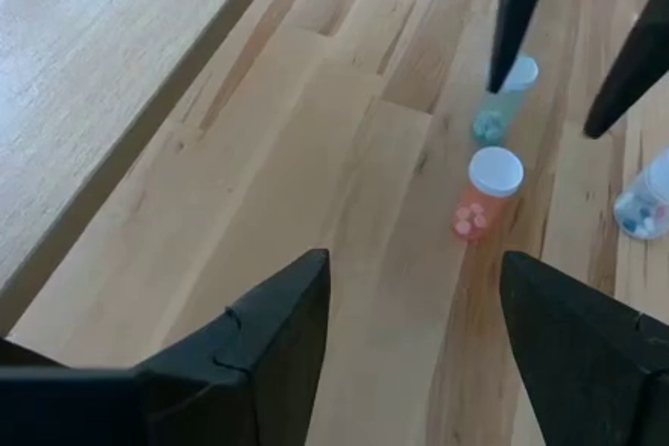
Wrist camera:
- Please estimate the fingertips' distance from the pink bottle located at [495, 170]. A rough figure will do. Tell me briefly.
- The pink bottle located at [495, 170] lies roughly 6 inches from the fingertips.
